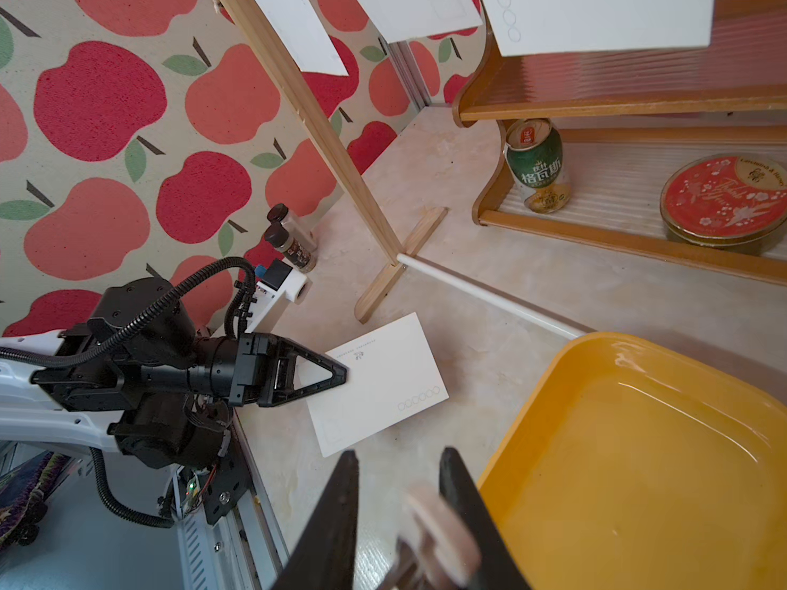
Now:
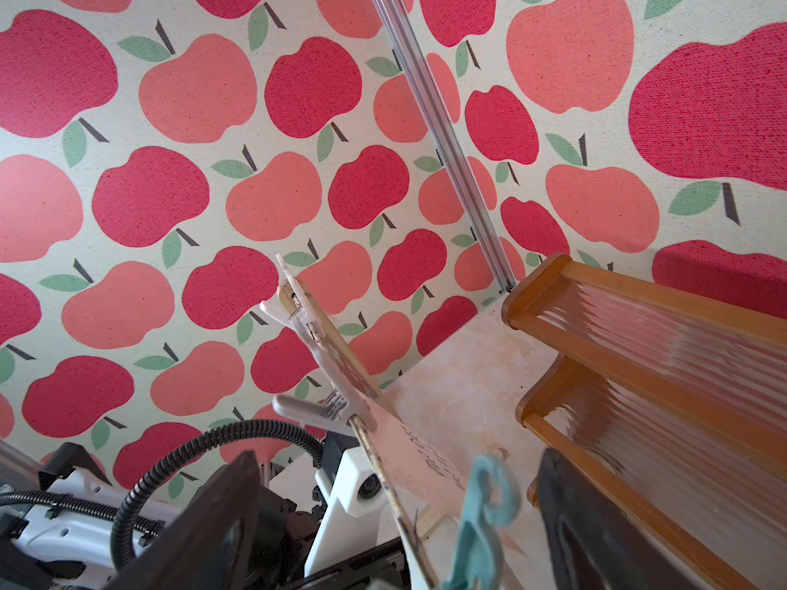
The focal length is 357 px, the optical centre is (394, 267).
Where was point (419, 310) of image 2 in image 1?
[341, 134]
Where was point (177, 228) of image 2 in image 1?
[1, 6]
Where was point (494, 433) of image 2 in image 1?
[433, 202]
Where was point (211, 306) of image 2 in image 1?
[83, 128]
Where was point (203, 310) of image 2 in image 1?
[73, 134]
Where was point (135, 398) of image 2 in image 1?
[3, 262]
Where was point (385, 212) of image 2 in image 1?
hidden
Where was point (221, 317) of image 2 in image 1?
[100, 143]
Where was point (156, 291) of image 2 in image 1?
out of view
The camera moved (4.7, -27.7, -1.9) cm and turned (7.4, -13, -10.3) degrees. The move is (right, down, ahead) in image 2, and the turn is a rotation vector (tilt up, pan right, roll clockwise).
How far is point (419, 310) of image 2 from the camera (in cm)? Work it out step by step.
Same point in image 1: (341, 134)
Lens distortion: small, but non-square pixels can throw off triangulation
Estimated depth ≈ 90.5 cm
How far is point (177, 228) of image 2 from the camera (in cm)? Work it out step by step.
Same point in image 1: (1, 6)
Lens distortion: small, but non-square pixels can throw off triangulation
Estimated depth ≈ 66.3 cm
